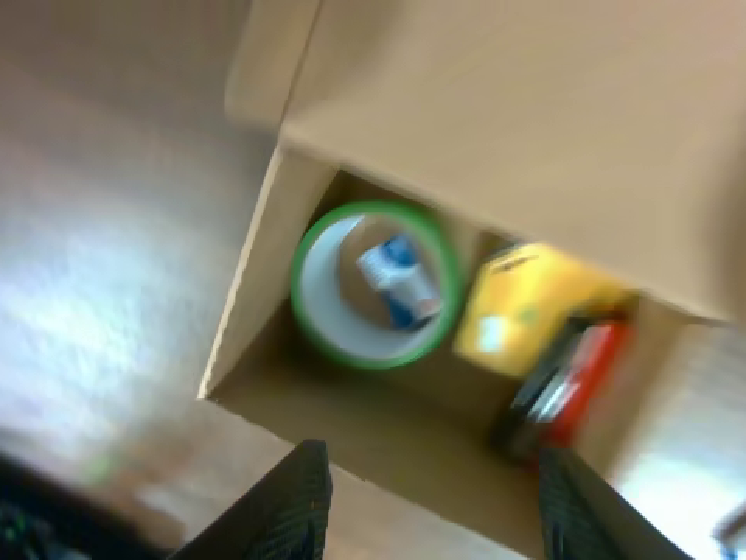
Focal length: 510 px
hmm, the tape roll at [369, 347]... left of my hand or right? left
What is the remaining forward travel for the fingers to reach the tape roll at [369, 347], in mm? 173 millimetres
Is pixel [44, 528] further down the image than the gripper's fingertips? yes
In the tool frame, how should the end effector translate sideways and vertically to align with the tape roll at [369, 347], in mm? left 39 millimetres, then down 84 millimetres
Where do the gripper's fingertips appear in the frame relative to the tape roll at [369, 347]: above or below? below
